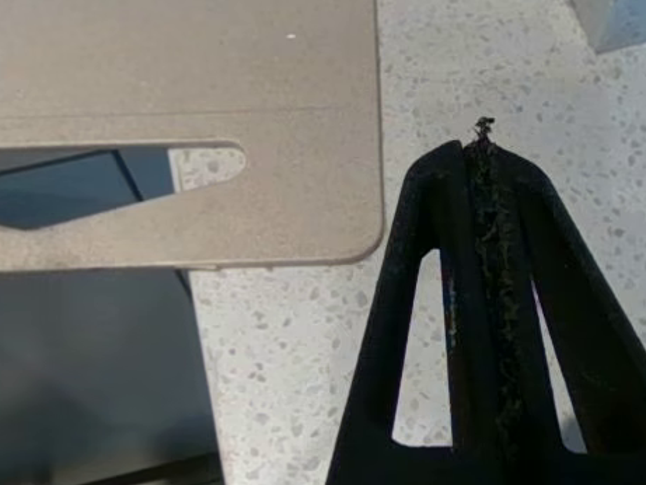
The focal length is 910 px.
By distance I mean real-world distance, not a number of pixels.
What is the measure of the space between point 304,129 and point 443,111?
0.053 meters

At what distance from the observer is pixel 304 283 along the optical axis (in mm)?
317

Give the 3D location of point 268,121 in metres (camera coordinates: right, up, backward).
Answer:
(-0.020, 0.045, -0.340)

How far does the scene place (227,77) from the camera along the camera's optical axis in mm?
349

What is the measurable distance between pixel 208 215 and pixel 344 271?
52mm

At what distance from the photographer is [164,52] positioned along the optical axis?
1.166ft

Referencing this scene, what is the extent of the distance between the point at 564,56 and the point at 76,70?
0.618 ft

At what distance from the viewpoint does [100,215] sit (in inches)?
12.89

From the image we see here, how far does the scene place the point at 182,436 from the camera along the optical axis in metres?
0.918

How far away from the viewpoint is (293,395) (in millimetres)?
302

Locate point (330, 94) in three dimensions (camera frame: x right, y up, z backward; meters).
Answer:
(0.003, 0.056, -0.343)

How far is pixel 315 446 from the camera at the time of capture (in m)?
0.294

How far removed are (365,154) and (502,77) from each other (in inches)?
2.50

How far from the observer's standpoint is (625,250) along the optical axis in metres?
0.312

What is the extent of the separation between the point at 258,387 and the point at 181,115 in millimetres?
107

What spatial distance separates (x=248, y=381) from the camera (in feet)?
1.001

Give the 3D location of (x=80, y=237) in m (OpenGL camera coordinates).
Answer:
(-0.084, 0.002, -0.324)
